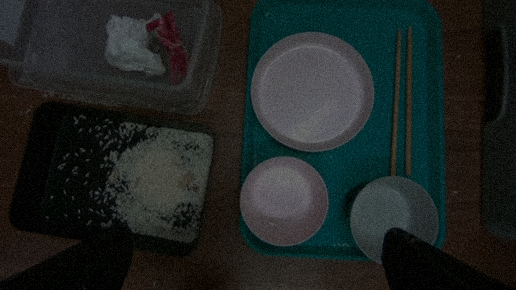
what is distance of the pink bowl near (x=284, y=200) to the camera about 39.0 centimeters
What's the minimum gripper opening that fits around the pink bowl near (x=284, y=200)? about 12.0 centimeters
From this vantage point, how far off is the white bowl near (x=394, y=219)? about 39.1 centimeters
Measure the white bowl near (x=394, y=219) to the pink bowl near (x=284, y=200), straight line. about 16.9 centimeters
